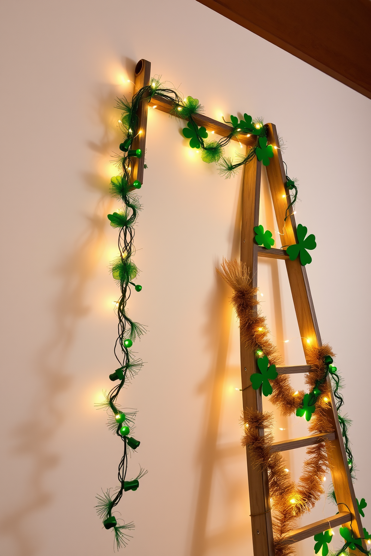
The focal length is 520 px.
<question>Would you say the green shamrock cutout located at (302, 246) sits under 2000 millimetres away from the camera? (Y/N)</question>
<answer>Y.</answer>
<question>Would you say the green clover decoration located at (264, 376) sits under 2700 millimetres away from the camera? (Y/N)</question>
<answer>Y.</answer>
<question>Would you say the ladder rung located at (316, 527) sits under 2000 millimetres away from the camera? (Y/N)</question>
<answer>Y.</answer>
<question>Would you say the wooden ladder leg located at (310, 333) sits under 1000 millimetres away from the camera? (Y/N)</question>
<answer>N.</answer>
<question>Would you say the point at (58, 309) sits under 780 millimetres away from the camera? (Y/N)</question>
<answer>N.</answer>
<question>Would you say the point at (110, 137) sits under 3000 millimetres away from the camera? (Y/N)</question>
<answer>Y.</answer>
